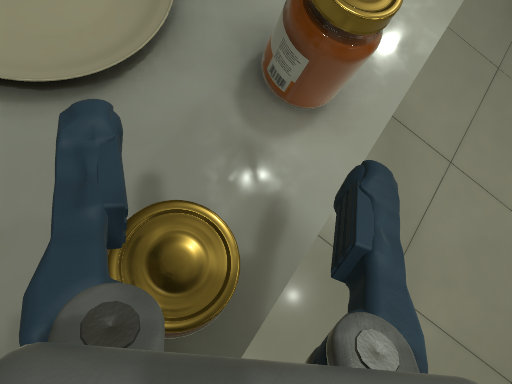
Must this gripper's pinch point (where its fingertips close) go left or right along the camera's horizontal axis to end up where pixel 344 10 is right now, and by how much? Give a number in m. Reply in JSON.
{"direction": "right", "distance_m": 0.057}

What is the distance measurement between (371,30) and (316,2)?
38 millimetres

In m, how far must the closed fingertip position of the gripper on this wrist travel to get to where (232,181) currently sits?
0.160

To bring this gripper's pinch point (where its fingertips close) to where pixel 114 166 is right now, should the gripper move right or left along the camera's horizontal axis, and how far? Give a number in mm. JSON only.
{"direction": "left", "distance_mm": 29}

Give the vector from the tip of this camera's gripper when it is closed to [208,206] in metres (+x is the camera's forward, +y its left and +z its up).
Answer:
(0.150, 0.029, -0.022)

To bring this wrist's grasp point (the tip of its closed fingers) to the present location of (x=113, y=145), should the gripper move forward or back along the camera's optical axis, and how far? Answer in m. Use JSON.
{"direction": "back", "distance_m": 0.026}

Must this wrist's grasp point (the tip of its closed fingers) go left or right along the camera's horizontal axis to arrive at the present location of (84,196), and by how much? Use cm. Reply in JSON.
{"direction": "left", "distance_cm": 3.2}

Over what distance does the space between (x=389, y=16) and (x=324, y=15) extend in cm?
3.9

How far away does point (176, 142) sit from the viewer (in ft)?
0.914

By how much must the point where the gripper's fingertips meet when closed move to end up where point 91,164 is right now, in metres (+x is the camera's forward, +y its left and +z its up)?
(-0.033, 0.034, -0.005)

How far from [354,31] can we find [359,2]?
1.6 centimetres

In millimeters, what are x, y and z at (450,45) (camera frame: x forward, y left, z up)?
(1665, -880, 663)

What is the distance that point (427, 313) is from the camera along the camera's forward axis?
4.245 ft

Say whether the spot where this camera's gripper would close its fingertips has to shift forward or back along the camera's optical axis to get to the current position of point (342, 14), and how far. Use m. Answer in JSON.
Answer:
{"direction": "forward", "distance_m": 0.095}

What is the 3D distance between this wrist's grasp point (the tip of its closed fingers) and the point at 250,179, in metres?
0.164

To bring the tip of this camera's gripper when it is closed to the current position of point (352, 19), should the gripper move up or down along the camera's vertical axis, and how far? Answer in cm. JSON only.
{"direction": "up", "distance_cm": 9.1}

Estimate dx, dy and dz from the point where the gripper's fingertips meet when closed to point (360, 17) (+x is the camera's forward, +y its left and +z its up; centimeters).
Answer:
(9.3, -6.7, 9.1)

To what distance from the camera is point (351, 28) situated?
224 millimetres

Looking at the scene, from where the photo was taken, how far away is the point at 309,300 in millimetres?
1199

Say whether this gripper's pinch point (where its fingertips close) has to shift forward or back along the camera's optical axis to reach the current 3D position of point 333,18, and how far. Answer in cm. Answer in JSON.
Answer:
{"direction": "forward", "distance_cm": 10.0}
